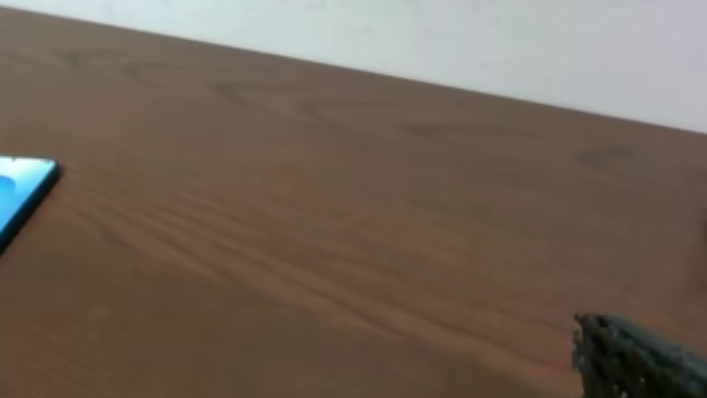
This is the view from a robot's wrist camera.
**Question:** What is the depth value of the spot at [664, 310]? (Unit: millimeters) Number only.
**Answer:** 389

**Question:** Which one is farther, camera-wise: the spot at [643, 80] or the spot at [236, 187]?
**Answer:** spot at [643, 80]

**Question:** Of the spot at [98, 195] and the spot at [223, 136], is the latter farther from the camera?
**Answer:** yep

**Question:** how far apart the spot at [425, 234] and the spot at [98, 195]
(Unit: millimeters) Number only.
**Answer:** 232

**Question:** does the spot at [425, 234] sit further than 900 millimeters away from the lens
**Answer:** nope

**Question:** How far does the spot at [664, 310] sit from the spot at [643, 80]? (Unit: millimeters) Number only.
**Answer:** 268

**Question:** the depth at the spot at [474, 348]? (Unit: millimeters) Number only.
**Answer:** 346

